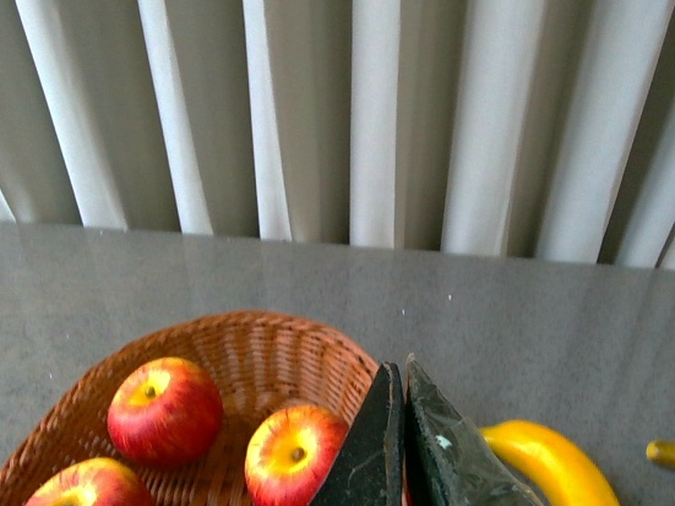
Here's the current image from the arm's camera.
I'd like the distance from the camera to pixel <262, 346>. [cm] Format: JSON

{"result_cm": 41.2}

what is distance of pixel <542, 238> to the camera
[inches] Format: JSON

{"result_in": 26.2}

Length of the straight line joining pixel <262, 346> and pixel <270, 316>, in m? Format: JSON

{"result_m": 0.026}

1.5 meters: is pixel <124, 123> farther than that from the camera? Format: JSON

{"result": false}

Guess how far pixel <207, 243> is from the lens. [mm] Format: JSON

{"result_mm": 697}

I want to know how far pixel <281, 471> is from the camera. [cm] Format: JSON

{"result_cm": 27.5}

